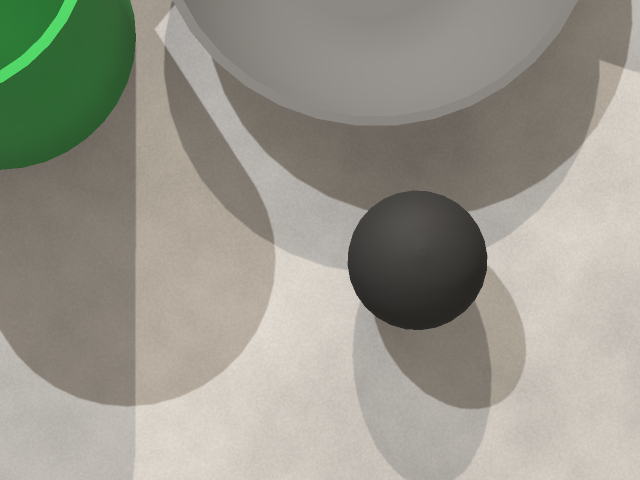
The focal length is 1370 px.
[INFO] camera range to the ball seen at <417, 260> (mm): 400
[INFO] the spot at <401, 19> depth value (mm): 449
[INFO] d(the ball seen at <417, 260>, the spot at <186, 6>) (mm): 107
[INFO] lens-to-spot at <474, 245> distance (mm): 408
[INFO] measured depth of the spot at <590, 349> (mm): 439
